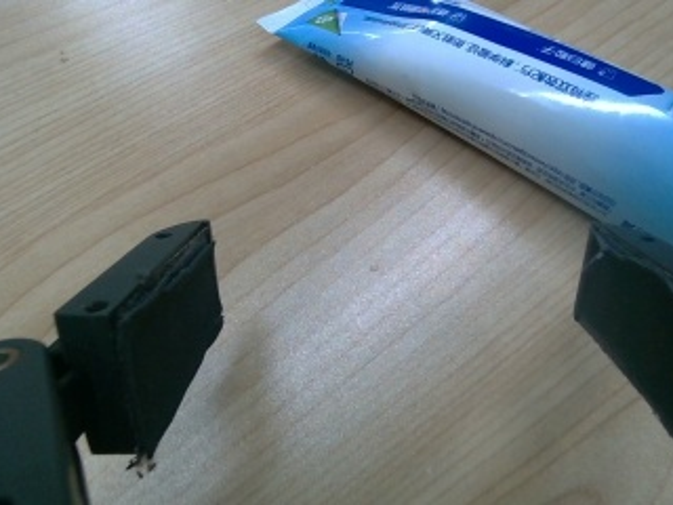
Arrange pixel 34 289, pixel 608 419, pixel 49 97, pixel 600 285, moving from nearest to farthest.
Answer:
1. pixel 600 285
2. pixel 608 419
3. pixel 34 289
4. pixel 49 97

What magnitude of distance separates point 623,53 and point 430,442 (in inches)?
6.21

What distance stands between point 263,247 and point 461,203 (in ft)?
0.20

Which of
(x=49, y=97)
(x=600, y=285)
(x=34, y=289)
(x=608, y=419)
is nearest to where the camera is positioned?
(x=600, y=285)

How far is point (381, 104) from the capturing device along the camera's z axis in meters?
0.16

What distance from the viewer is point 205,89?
0.16m

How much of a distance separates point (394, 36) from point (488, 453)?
0.12 m

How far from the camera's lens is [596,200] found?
4.67 inches

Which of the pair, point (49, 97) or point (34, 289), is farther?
point (49, 97)

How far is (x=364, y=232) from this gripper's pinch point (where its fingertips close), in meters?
0.03

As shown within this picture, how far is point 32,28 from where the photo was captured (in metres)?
0.18

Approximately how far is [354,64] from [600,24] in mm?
105

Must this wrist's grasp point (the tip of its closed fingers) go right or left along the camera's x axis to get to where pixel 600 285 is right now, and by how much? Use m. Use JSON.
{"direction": "right", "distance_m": 0.034}

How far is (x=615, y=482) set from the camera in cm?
10.2

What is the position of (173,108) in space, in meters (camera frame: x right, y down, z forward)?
(-0.055, -0.049, 0.159)

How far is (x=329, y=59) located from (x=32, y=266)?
10.9 centimetres

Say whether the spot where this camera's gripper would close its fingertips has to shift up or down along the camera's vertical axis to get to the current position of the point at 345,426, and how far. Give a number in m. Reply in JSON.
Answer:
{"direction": "down", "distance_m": 0.040}

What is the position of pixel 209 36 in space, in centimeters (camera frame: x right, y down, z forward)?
(-4.7, -8.1, 17.5)

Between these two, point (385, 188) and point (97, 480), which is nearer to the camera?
point (97, 480)

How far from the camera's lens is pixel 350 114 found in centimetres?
15.5

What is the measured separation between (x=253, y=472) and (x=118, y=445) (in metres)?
0.04

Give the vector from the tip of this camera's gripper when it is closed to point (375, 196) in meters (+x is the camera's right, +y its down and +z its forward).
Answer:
(-0.006, -0.019, 0.029)

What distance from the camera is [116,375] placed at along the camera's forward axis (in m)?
0.07

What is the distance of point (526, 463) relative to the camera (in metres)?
0.10

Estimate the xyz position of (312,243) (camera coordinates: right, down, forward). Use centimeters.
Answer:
(-0.7, -0.3, 13.4)

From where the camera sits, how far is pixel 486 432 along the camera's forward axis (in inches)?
4.27
